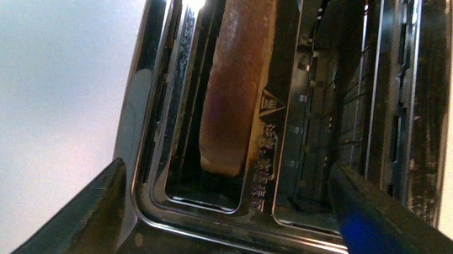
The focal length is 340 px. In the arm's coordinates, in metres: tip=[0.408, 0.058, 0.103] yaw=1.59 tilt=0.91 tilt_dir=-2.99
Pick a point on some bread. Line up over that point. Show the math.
Bread: pixel (243, 49)
Where the gripper would land: (235, 196)
Gap right in the image ≈ 0.007 m
Gap up in the image ≈ 0.055 m
Image right, in the arm's axes = (cos(yaw), sin(yaw)) = (cos(1.59), sin(1.59)) = (-0.019, 1.000)
Image up, in the arm's axes = (-sin(yaw), cos(yaw)) = (-1.000, -0.019)
Move = gap right × image right + gap up × image up = 0.007 × (-0.019, 1.000) + 0.055 × (-1.000, -0.019) = (-0.055, 0.006) m
Goal = tip + move = (0.408, 0.058) + (-0.055, 0.006) = (0.353, 0.064) m
Length of the move = √((-0.055)² + 0.006²) = 0.055 m
Already lined up (within 0.02 m)? 0.055 ≥ 0.02, so no
